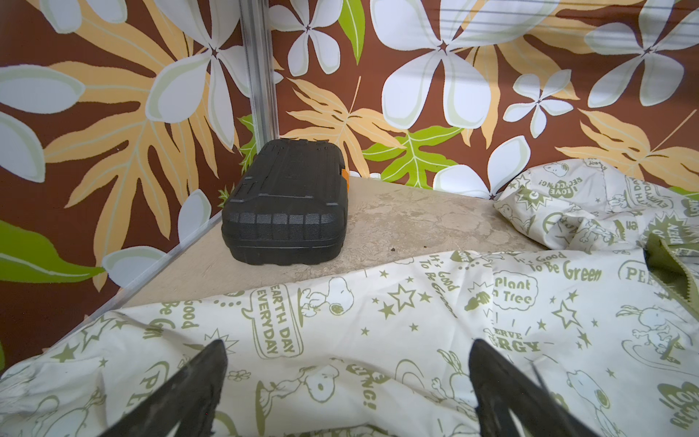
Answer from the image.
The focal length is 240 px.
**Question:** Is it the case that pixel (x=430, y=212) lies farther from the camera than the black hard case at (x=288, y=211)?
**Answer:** yes

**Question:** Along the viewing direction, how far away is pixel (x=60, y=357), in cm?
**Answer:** It's about 17.1 centimeters away.

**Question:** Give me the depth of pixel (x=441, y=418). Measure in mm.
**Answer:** I'd estimate 147 millimeters.

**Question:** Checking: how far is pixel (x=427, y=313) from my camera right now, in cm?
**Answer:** I'd say 22.6 centimeters.

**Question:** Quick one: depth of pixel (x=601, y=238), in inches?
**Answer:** Pixel (x=601, y=238) sits about 10.9 inches away.

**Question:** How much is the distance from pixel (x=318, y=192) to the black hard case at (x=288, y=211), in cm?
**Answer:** approx 5.1 centimeters

